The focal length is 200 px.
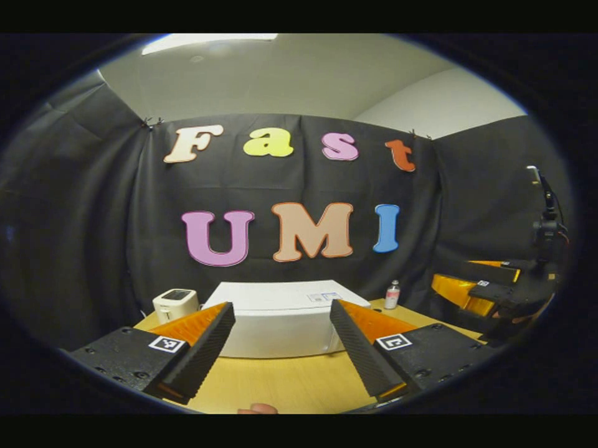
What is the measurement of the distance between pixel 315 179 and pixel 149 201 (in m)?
0.75

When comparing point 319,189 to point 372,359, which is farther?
point 319,189

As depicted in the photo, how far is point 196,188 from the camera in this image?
743 millimetres

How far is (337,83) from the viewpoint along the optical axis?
1.40m

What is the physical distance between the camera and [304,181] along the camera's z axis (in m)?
0.82

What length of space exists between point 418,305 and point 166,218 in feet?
4.05

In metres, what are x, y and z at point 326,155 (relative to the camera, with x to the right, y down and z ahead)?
(0.130, -0.348, 0.841)

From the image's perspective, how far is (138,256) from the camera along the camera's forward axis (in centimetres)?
66.4

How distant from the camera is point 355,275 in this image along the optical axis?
0.84 m

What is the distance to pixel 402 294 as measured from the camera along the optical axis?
2.521ft

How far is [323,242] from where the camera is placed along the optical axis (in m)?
0.82

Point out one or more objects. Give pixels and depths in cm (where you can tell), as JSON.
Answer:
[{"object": "wooden table", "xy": [279, 386]}, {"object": "white microwave", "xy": [279, 320]}, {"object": "small white appliance", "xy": [175, 303]}, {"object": "little bottle", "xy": [392, 294], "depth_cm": 69.4}]

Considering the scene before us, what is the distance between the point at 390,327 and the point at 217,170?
84.7 cm

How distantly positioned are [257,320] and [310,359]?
0.19m

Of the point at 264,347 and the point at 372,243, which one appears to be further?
the point at 372,243

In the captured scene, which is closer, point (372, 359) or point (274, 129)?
point (372, 359)

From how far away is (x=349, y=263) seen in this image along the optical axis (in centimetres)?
83.7

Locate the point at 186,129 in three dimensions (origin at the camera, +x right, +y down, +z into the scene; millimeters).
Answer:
(-526, -529, 738)
